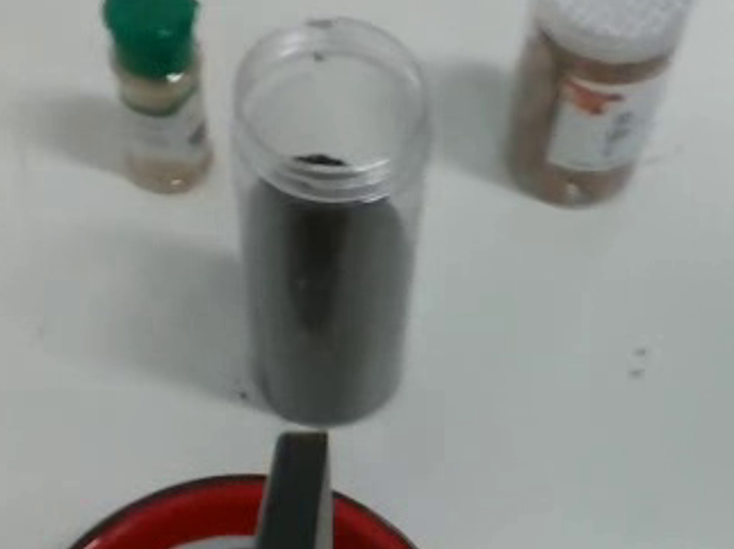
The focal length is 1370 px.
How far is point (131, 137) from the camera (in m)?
0.590
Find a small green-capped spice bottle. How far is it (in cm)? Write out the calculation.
Pixel: (147, 7)
Opposite edges: (119, 87), (198, 79)
Size in the image = √((198 - 119)² + (87 - 79)²) = 79 px
True size ≈ 3.2 cm
Distance from the camera = focal length · true size / size in the image = 1370 · 3.2 / 79 = 55.5 cm
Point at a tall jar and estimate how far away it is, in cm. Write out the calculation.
Pixel: (329, 140)
Opposite edges: (242, 222), (418, 222)
Size in the image = 418 - 242 = 176 px
True size ≈ 5.9 cm
Distance from the camera = focal length · true size / size in the image = 1370 · 5.9 / 176 = 45.9 cm
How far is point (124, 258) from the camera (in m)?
0.599
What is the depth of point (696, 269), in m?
0.613
